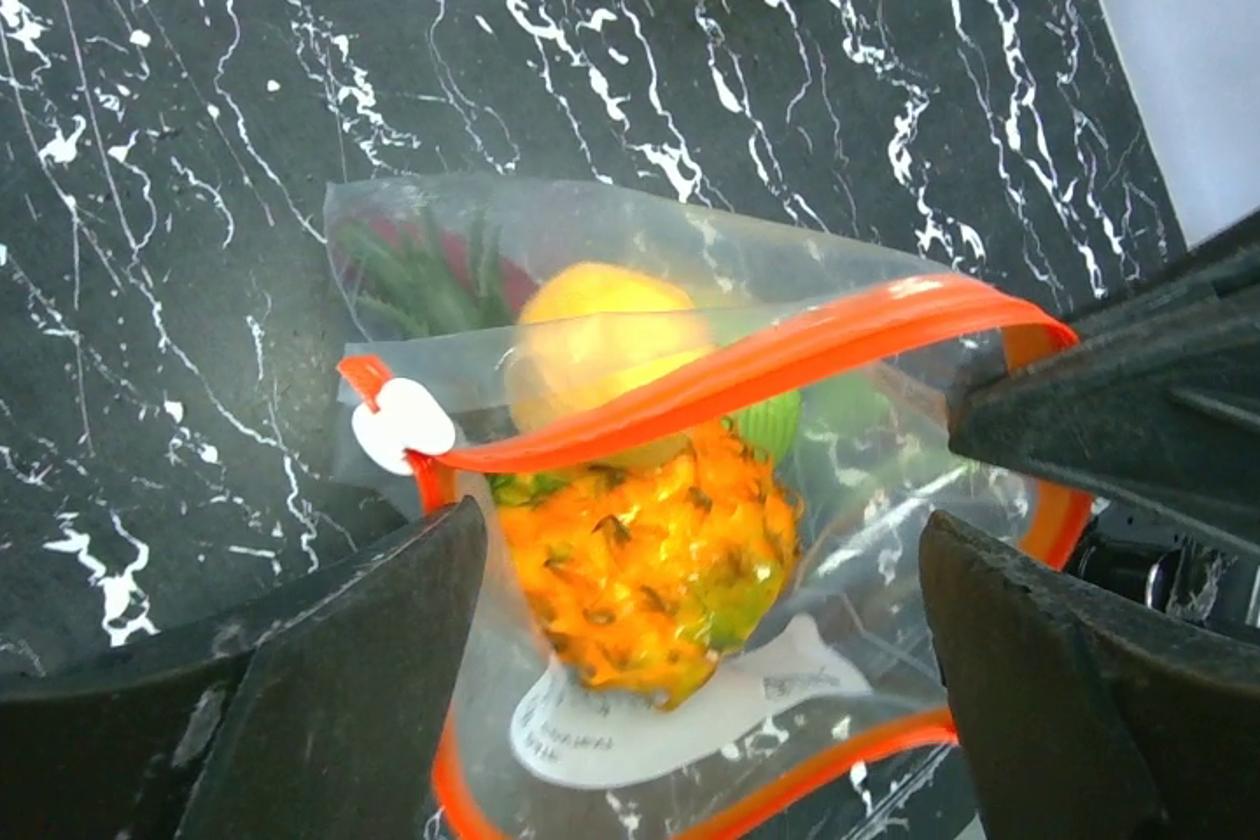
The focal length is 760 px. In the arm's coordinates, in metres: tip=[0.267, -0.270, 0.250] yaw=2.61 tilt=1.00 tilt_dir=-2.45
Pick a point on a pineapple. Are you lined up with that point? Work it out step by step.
Pineapple: at (651, 550)
Spot straight below the gripper: (575, 501)
Offset right in the image ~ 0.021 m
Offset up in the image ~ -0.014 m
Image right, in the arm's axes = (cos(yaw), sin(yaw)) = (cos(2.61), sin(2.61)) = (-0.862, 0.507)
Image up, in the arm's axes = (-sin(yaw), cos(yaw)) = (-0.507, -0.862)
Move = offset right * image right + offset up * image up = 0.021 * (-0.862, 0.507) + (-0.014) * (-0.507, -0.862) = (-0.011, 0.023) m
Goal = tip + move = (0.267, -0.270) + (-0.011, 0.023) = (0.256, -0.247) m
Length of the move = sqrt((-0.011)**2 + 0.023**2) = 0.025 m
Lined up (within 0.02 m)? 0.025 >= 0.02, so no
